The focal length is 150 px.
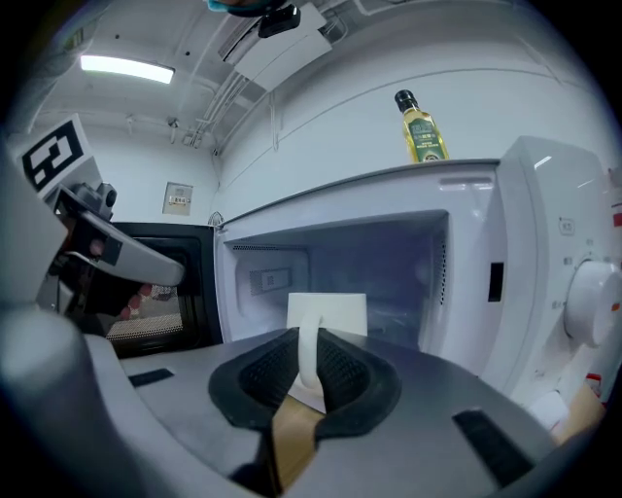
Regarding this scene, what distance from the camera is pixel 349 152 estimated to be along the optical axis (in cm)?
81.9

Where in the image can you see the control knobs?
(588, 302)

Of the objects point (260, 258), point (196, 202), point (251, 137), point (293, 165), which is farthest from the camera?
point (196, 202)

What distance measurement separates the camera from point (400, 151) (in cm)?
62.7

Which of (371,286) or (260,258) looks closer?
(260,258)

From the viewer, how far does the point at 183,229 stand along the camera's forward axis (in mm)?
179

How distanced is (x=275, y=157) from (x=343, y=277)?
1.417 m

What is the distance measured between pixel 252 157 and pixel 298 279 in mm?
1850

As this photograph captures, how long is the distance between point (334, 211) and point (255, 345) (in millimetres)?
105

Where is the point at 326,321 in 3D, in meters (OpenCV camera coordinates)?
(0.012, 0.058, 0.116)

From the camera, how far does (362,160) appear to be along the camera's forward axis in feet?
2.527

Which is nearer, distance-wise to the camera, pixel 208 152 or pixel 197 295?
pixel 197 295

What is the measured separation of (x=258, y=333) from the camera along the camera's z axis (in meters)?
0.252

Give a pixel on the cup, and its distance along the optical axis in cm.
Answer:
(328, 316), 11.7 cm

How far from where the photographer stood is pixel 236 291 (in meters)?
0.239

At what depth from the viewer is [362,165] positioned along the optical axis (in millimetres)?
770

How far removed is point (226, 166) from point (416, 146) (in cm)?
282.0

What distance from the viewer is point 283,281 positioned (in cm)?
37.7

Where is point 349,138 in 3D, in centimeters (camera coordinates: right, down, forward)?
(25.3, -75.3, 81.3)
